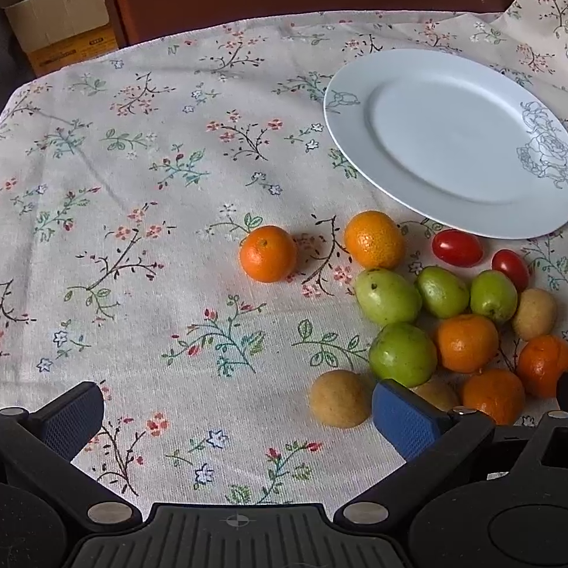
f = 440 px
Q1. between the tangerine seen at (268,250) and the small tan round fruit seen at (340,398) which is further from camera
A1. The tangerine.

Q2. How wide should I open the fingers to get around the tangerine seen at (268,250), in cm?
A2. 2.9 cm.

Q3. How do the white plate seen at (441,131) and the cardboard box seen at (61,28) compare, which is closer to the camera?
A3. The white plate.

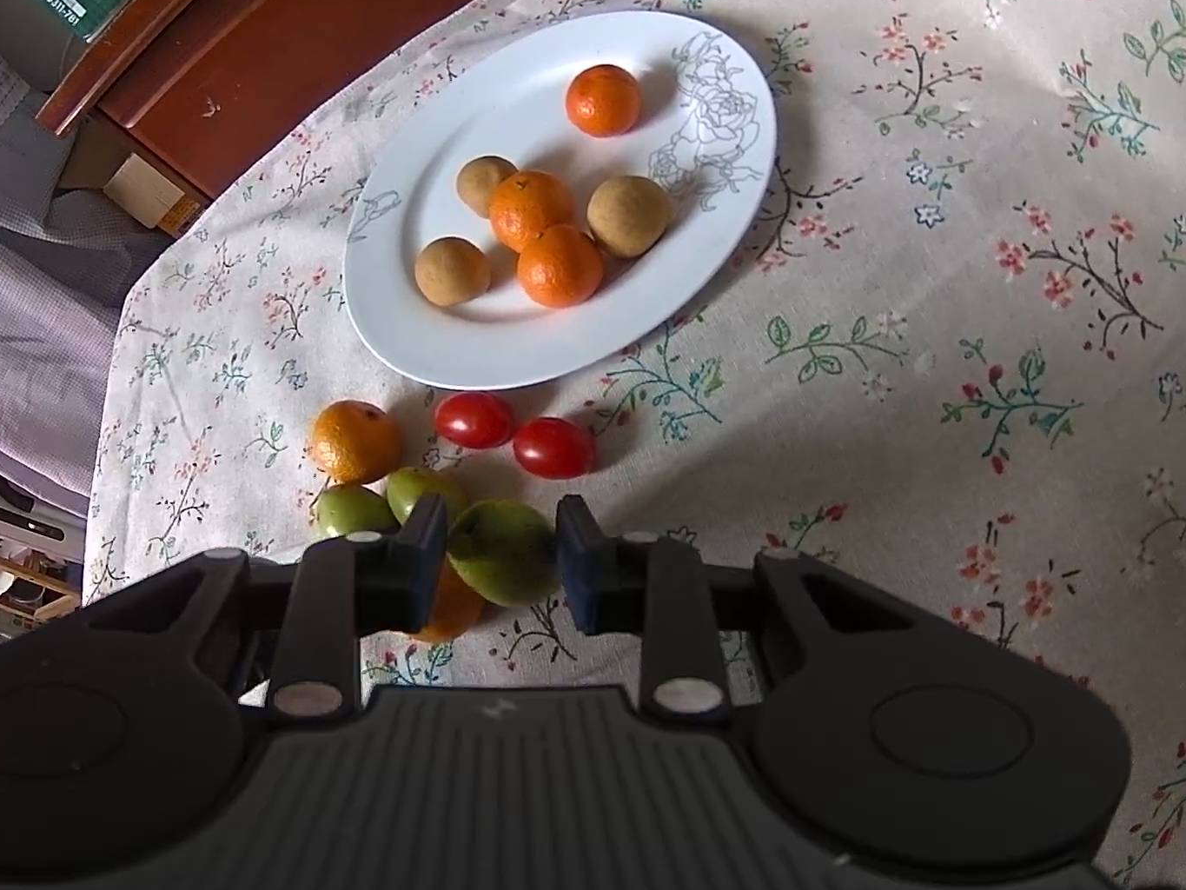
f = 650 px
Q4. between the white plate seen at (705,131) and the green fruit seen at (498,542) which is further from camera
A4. The white plate.

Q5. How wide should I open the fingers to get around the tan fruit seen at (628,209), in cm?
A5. 2.7 cm.

